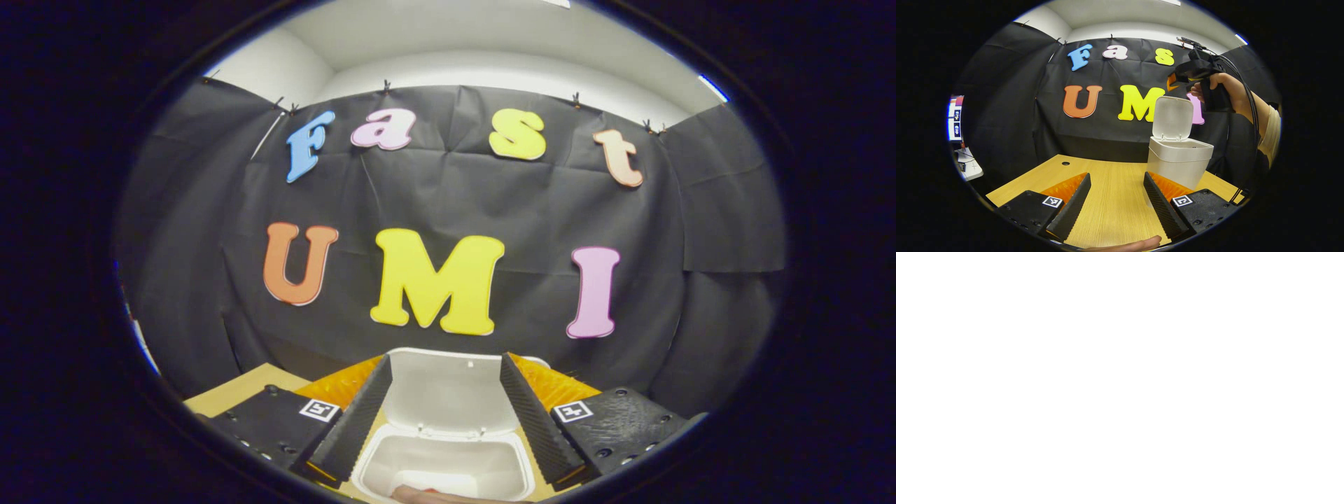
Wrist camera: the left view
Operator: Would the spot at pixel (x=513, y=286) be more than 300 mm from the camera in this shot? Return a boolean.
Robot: true
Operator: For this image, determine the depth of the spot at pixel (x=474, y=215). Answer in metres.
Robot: Somewhere near 0.610 m.
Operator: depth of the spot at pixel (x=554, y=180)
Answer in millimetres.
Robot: I'd estimate 601 mm.
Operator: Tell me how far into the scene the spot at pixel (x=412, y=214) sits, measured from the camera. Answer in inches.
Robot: Close to 24.1 in.
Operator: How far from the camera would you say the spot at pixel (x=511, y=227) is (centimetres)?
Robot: It's roughly 60.1 cm from the lens.
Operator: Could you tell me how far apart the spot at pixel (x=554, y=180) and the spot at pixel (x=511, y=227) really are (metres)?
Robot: It's about 0.230 m.
